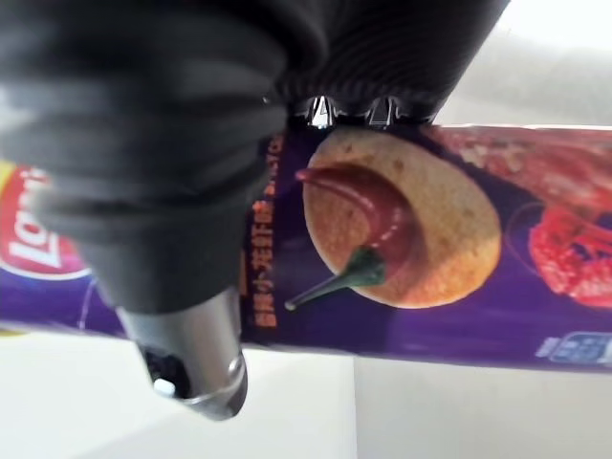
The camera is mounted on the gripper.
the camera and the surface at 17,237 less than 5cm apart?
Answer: no
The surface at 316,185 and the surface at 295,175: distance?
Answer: 6mm
